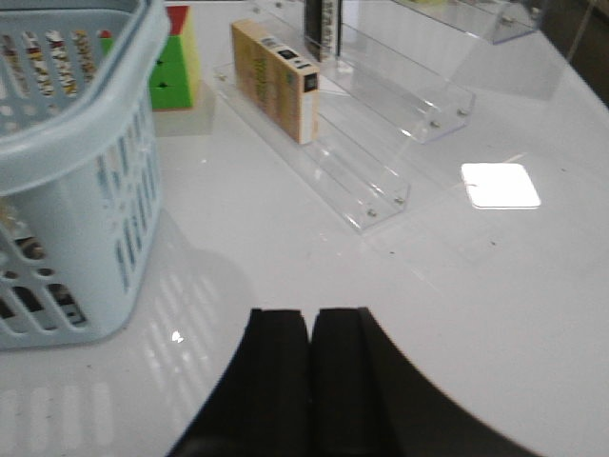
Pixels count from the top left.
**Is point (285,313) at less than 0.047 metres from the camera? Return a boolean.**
False

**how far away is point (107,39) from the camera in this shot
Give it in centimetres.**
Roughly 36.1 centimetres from the viewpoint.

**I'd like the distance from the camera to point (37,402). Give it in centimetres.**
Depth: 30.5 centimetres.

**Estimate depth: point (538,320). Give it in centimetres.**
Depth: 34.7 centimetres.

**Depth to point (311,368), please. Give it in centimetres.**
It's roughly 9.3 centimetres from the lens.

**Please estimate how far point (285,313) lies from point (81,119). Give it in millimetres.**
Close to 152 millimetres.

